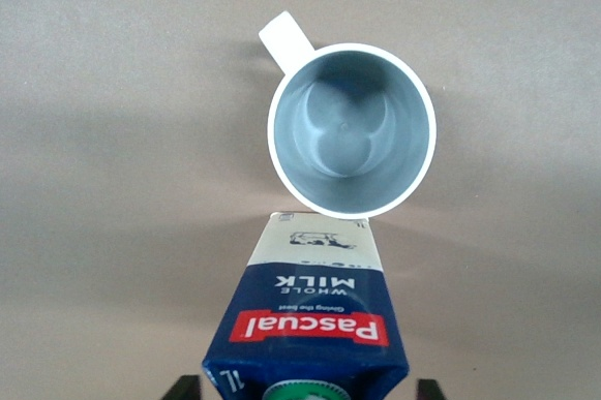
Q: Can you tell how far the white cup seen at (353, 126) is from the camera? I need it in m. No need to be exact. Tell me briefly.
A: Along the camera's viewing axis, the white cup seen at (353, 126) is 0.28m out.
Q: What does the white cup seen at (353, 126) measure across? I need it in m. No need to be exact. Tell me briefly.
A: A grasp on the white cup seen at (353, 126) requires a jaw opening of about 0.08m.
